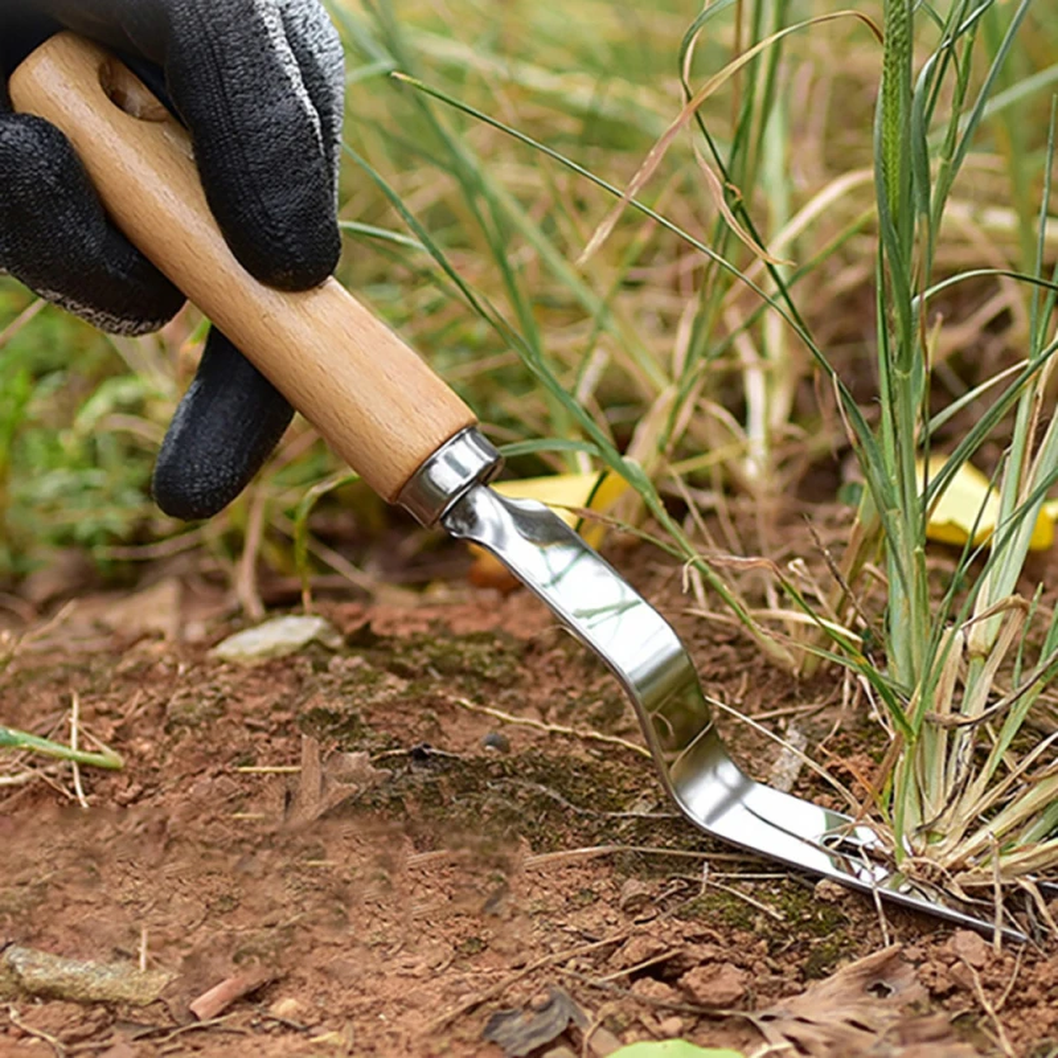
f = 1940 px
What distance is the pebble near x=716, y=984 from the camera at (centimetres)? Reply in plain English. The z-distance from the camera to the pebble near x=716, y=984 is 38.7 centimeters.
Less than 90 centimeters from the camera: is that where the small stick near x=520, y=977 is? yep
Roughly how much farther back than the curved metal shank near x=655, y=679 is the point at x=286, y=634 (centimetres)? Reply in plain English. The point at x=286, y=634 is more remote from the camera than the curved metal shank near x=655, y=679 by 11.3 centimeters.
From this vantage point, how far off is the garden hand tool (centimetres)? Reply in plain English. The photo places the garden hand tool at a depth of 43.3 centimeters.
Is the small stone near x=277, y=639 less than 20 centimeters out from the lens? nope
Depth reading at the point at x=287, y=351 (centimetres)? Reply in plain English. The point at x=287, y=351 has a depth from the camera of 43.5 centimeters.
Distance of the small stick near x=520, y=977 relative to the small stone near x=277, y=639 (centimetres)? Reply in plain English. The straight-line distance between the small stone near x=277, y=639 and the small stick near x=520, y=977 is 16.6 centimeters.
